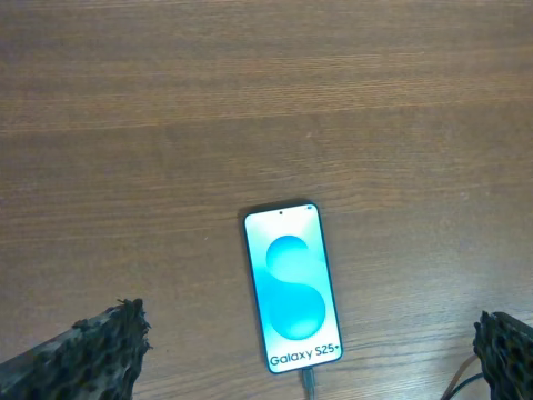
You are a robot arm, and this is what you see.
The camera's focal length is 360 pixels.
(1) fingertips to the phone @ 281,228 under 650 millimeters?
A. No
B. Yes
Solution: B. Yes
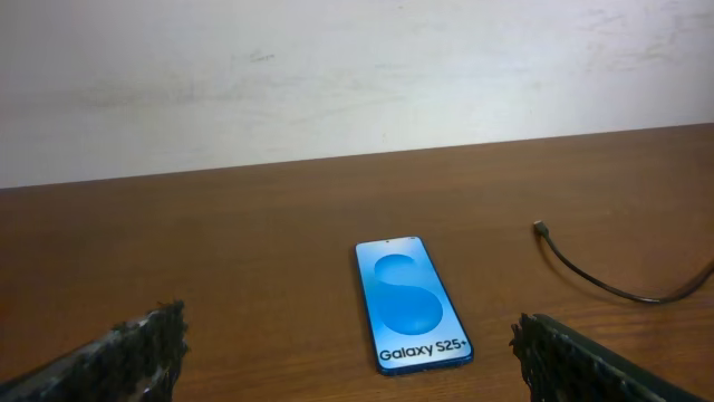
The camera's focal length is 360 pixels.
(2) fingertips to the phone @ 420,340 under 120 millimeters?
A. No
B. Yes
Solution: A. No
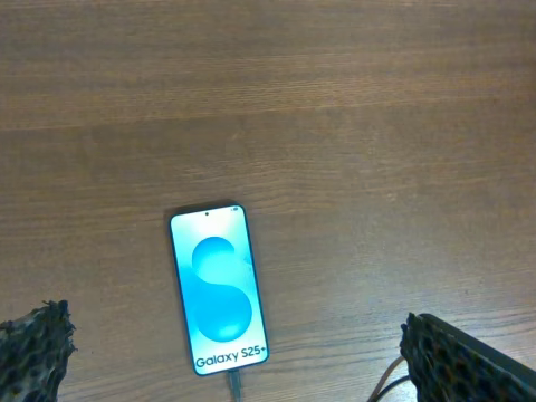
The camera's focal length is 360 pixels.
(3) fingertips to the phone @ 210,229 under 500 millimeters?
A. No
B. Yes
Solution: B. Yes
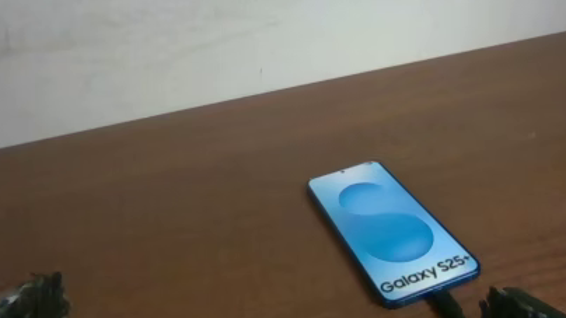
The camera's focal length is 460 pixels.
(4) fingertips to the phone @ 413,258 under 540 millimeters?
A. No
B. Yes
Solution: B. Yes
